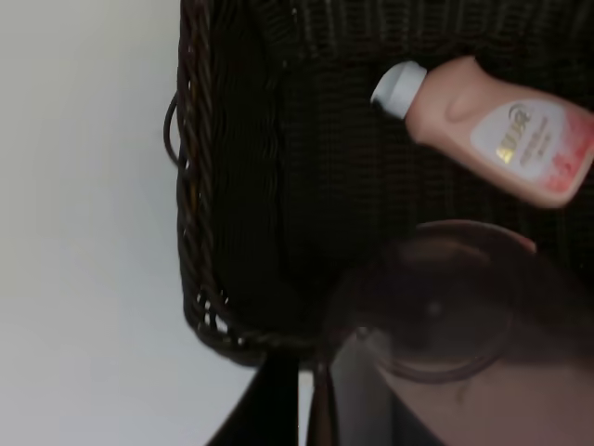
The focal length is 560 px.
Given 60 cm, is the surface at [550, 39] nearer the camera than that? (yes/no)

Yes.

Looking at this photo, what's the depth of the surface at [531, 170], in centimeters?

29

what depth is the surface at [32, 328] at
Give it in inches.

13

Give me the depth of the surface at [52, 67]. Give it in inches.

13

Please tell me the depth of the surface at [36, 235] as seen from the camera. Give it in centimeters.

33

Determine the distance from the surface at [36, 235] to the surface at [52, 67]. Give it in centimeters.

10

